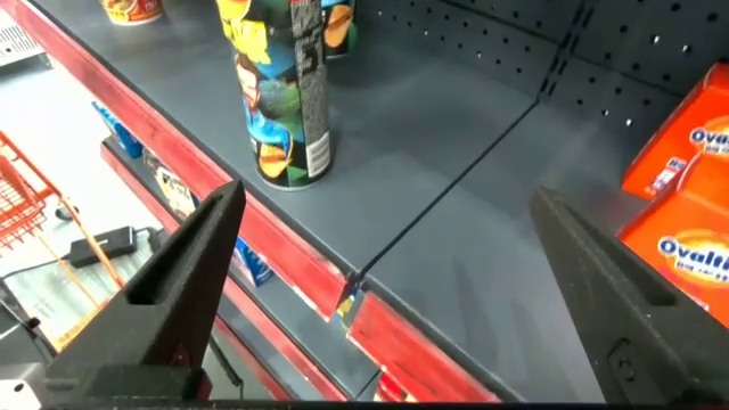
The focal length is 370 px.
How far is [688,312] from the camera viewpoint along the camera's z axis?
0.074 meters

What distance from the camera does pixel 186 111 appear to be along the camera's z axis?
0.381 m

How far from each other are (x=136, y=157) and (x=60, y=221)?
76.0 centimetres

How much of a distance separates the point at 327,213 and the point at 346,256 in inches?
1.70

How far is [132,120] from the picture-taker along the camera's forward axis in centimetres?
40.6

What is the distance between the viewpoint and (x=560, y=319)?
0.249 metres

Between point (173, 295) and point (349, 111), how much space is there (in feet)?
1.074

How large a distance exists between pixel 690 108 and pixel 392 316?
0.271m

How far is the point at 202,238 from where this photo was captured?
90 mm

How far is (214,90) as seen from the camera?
40.4cm

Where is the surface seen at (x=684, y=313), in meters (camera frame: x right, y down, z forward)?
(0.064, 0.022, 0.073)

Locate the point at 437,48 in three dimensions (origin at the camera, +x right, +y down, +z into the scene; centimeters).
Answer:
(8.9, -18.9, 45.1)

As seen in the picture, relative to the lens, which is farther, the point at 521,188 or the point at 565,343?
the point at 521,188

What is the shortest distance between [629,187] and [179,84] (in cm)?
46.3

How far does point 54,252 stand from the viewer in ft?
3.802

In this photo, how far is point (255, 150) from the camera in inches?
11.59

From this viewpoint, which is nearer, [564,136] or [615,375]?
[615,375]

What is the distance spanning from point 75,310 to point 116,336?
4.890 ft

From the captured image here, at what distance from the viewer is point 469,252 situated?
0.280 m

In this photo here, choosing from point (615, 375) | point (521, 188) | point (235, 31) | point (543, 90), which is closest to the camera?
point (615, 375)

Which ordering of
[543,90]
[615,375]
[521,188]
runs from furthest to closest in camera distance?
[543,90] > [521,188] > [615,375]

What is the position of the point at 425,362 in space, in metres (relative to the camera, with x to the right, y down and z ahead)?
(0.039, 0.103, 0.240)

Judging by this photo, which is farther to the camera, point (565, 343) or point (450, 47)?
point (450, 47)
